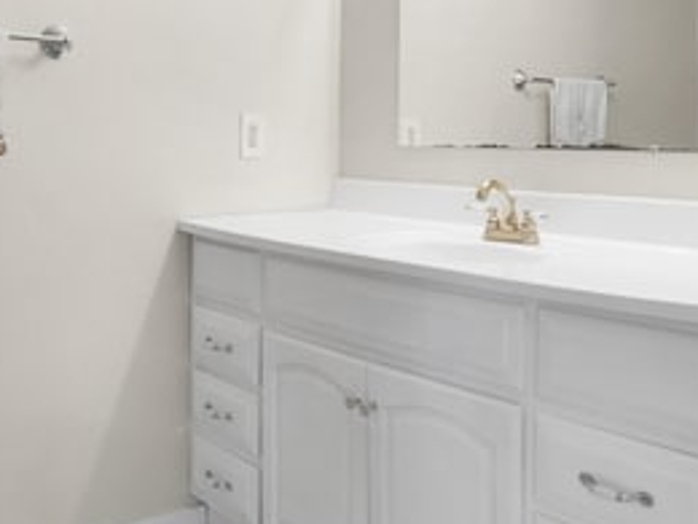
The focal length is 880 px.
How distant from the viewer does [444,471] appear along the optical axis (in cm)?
158

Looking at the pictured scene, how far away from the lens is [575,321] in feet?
4.40

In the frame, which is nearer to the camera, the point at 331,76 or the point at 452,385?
the point at 452,385

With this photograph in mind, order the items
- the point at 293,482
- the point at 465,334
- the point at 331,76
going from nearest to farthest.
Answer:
the point at 465,334 < the point at 293,482 < the point at 331,76

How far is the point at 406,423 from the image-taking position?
1650mm

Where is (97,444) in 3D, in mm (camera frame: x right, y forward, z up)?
(-605, 2190, -429)

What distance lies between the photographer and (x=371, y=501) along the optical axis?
174cm

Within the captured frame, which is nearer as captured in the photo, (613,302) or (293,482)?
(613,302)

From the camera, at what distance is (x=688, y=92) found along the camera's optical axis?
175cm

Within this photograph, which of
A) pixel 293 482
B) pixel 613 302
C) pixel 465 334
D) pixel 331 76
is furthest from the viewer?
pixel 331 76

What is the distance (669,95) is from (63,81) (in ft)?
4.43

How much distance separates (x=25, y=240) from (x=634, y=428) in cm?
138

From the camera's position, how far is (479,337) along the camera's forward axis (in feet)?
4.89

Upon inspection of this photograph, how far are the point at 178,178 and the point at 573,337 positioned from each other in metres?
1.22

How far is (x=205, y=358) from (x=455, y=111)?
0.89 meters

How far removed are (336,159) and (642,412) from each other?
146cm

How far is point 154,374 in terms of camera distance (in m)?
2.27

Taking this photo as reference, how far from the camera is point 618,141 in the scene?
1.89 m

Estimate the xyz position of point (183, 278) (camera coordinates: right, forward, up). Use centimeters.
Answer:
(-43, 228, -3)

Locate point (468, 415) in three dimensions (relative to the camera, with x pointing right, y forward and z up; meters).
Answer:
(0.20, 1.52, -0.25)

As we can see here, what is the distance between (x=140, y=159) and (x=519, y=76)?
95 cm

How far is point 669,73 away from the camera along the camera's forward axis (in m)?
1.77

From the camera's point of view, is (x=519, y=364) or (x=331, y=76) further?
(x=331, y=76)
